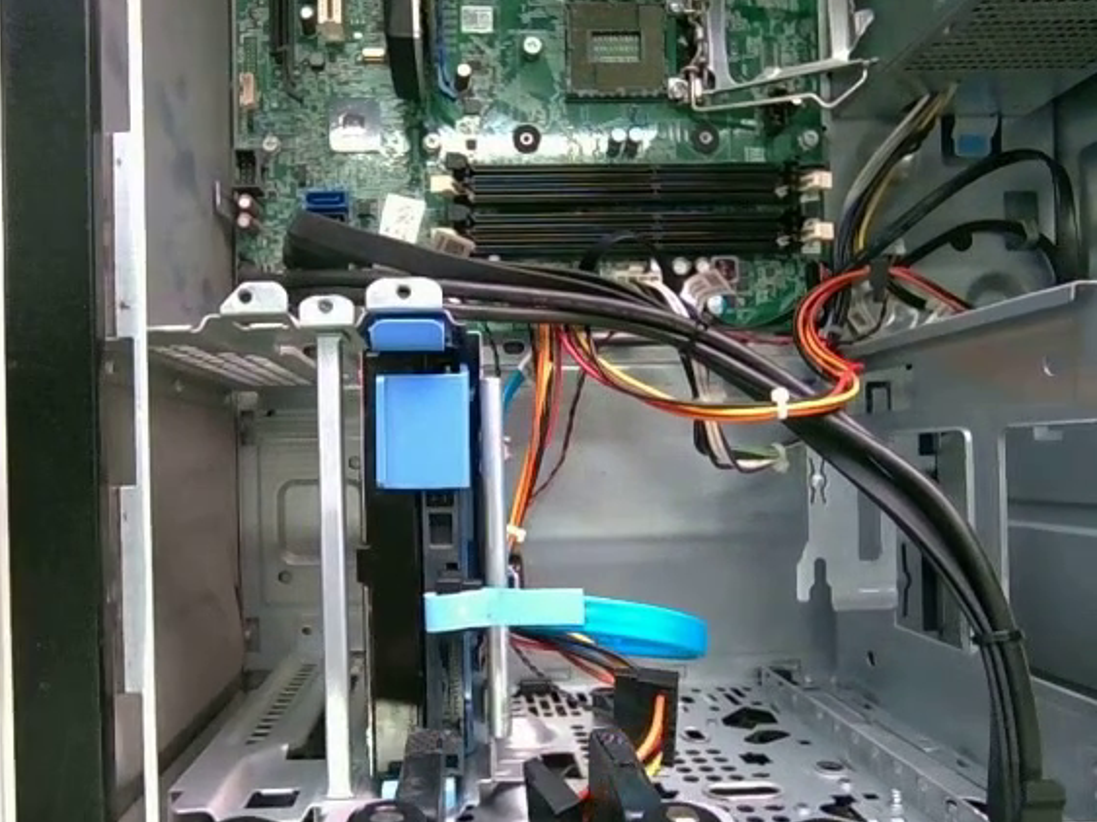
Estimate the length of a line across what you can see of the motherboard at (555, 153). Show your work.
Actual size: about 24.5 cm
Opposite edges: (236, 153), (825, 153)
Size in the image = 825 - 236 = 589 px
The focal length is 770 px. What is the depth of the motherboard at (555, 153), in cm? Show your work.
Distance from the camera = focal length * actual size / size in the image = 770 * 24.5 / 589 = 32.0 cm
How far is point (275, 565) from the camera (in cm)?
33.0
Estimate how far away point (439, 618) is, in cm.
16.7
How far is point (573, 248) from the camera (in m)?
0.315
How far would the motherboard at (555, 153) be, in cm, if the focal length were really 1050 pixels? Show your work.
Distance from the camera = focal length * actual size / size in the image = 1050 * 24.5 / 589 = 43.7 cm
